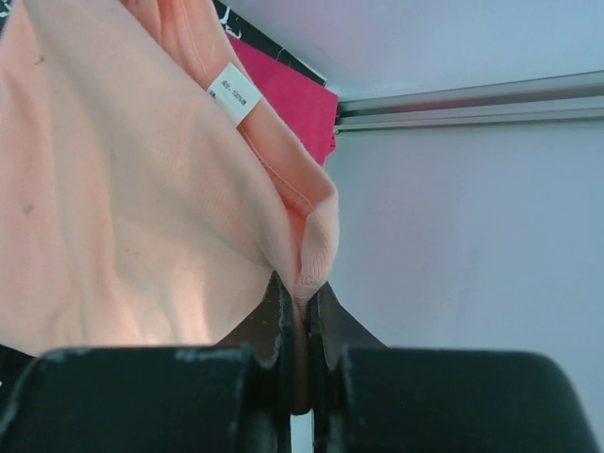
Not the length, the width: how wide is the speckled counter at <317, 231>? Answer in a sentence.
There isn't a speckled counter in this view.
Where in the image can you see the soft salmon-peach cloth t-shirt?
<142, 208>
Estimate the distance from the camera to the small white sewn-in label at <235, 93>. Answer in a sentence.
The distance between the camera and the small white sewn-in label at <235, 93> comes out to 0.152 m.
